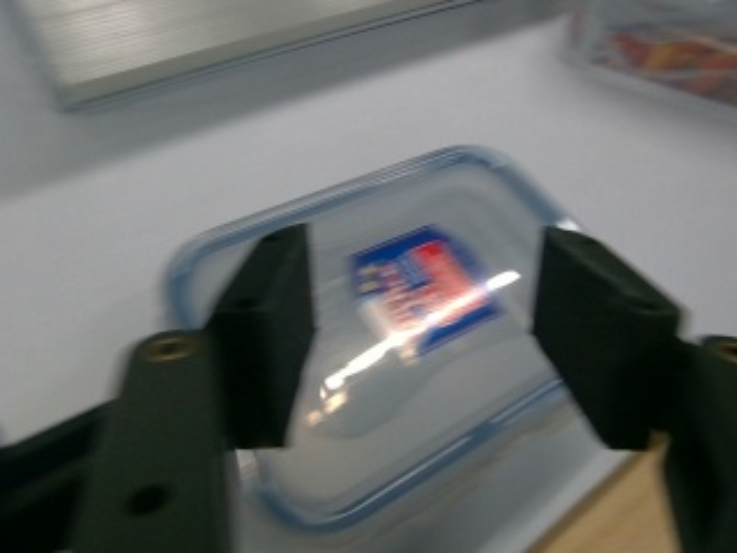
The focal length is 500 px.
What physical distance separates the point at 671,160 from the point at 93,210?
0.289m

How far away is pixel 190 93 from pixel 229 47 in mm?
34

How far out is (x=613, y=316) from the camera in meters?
0.079

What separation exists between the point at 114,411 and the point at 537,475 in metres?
0.139

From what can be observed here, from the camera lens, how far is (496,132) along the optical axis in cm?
26.8

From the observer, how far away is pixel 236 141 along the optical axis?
9.69 inches

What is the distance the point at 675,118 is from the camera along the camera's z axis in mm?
290

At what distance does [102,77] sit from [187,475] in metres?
0.249

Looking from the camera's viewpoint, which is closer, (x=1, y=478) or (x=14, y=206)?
(x=1, y=478)

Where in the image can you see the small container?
[399, 335]

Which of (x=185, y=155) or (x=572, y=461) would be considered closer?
(x=572, y=461)

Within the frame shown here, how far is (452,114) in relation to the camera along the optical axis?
10.82 inches

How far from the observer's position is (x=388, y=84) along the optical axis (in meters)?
0.286

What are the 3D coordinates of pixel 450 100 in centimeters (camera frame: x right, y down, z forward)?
(4.7, -10.0, 28.1)

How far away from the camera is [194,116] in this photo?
0.255 m

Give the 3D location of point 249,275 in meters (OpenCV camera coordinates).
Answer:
(-0.021, 0.000, 0.090)

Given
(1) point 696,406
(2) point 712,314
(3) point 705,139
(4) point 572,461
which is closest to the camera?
(1) point 696,406

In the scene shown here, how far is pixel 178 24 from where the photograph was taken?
0.913ft
